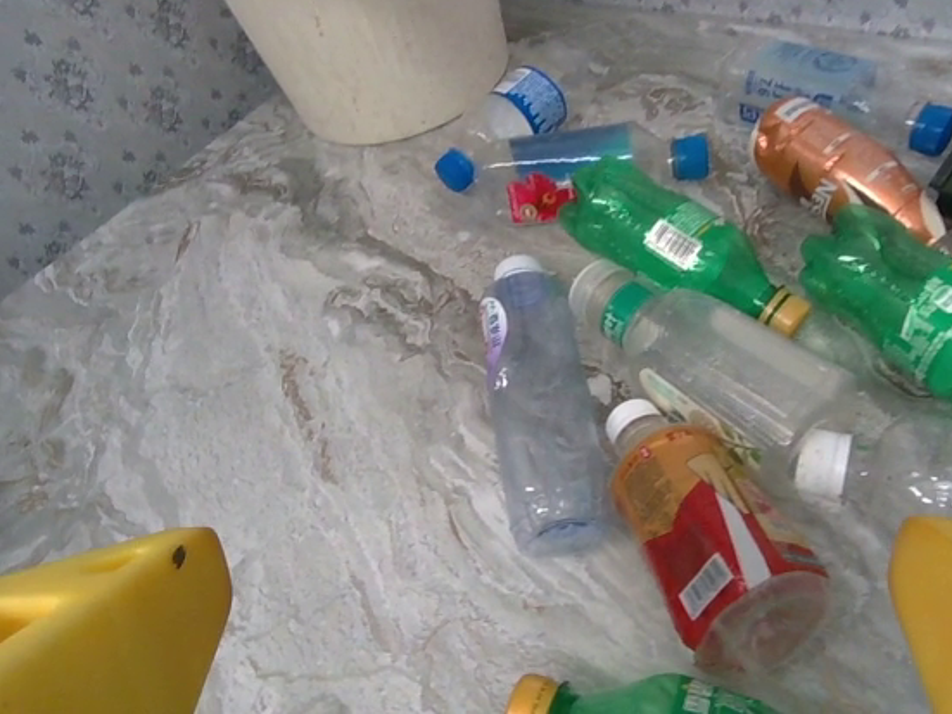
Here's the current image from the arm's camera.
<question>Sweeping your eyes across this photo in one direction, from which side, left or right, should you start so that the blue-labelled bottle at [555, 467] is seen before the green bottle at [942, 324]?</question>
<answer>Left</answer>
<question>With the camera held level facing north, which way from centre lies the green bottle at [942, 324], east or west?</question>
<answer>East</answer>
